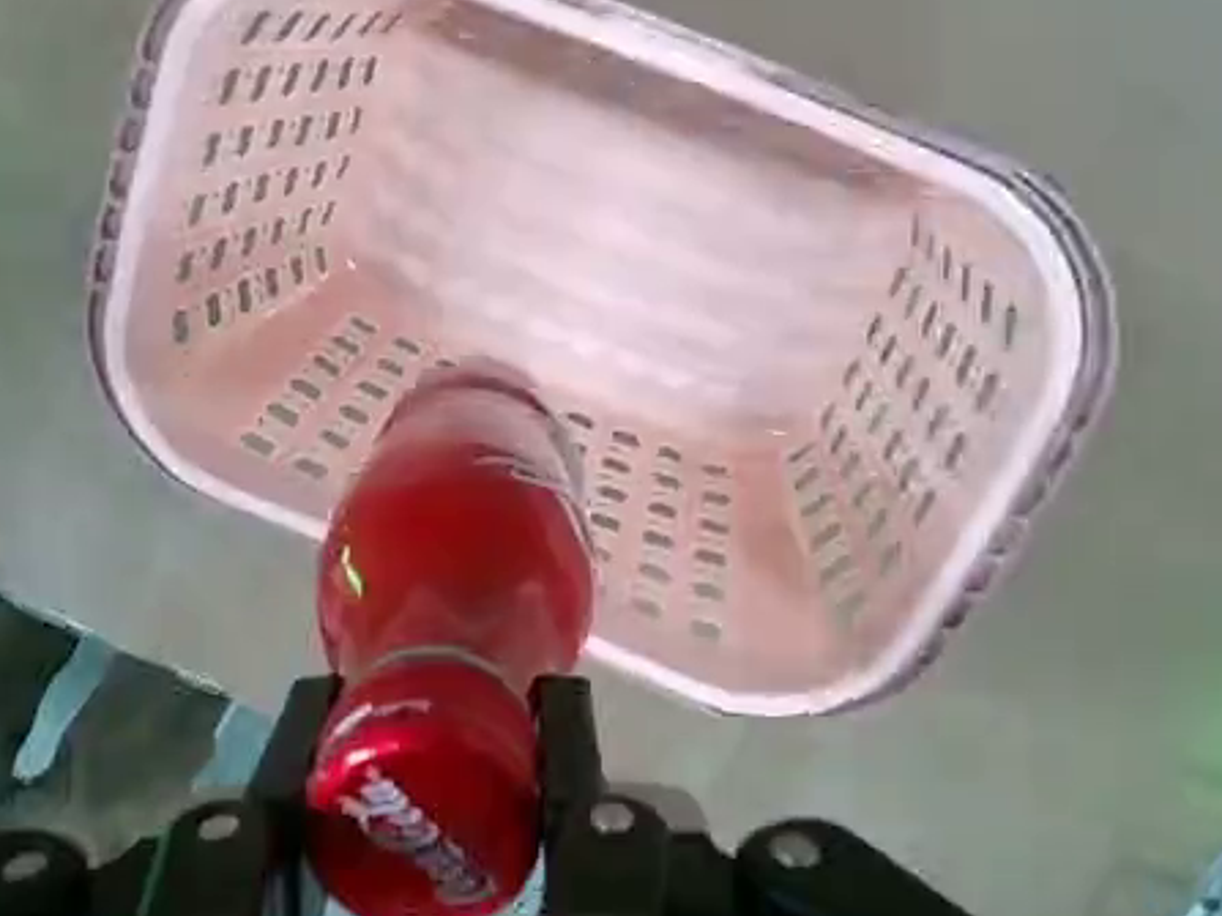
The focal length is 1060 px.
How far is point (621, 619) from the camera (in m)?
0.391
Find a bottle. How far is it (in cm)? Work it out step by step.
Position in the image: (457, 570)
Opposite edges: (323, 644), (577, 654)
Span in pixels = √((577 − 323)² + (654 − 644)²) = 254 px
True span ≈ 4.1 cm
Depth = focal length × true span / span in pixels = 1060 × 4.1 / 254 = 17.1 cm
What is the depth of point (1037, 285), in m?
0.295
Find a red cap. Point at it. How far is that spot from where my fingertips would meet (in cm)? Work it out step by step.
Where the fingertips would meet: at (448, 720), depth ≈ 15.6 cm
Red cap: at (427, 780), depth ≈ 11.5 cm
Ahead = object depth − fingertip depth = 11.5 − 15.6 = -4.1 cm
Right of the fingertips ≈ 0.0 cm
Down from the fingertips ≈ -0.7 cm
Total distance = √(ahead² + right² + down²) = √((-4.1)² + 0.0² + (-0.7)²) = 4.2 cm
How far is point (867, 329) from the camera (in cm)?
45.5
